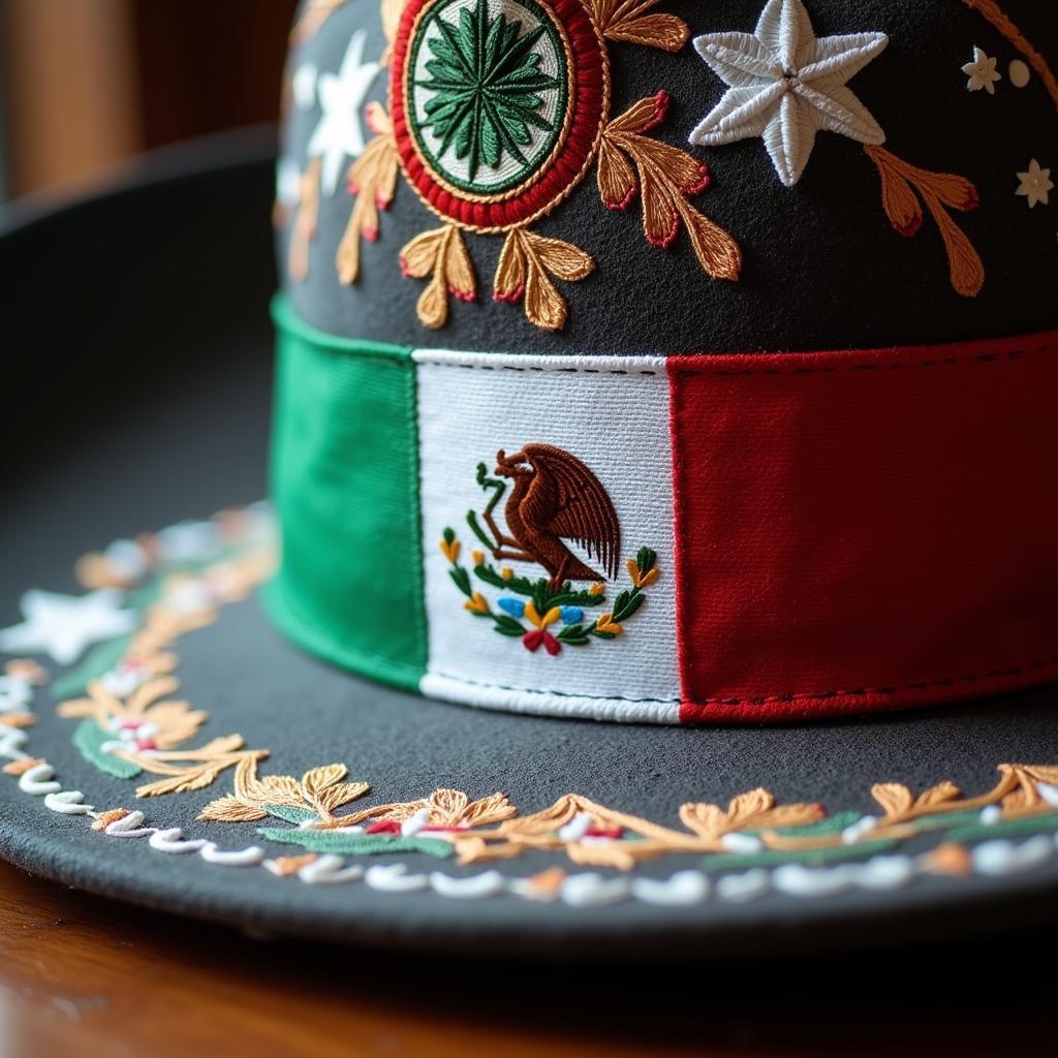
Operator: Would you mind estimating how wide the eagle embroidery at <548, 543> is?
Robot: I'd estimate 1.6 inches.
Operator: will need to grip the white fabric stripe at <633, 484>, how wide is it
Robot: That'd be about 1.9 inches.
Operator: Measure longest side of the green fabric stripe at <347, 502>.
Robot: 2.8 inches end to end.
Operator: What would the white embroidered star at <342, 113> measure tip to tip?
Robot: Estimated 1.3 inches.
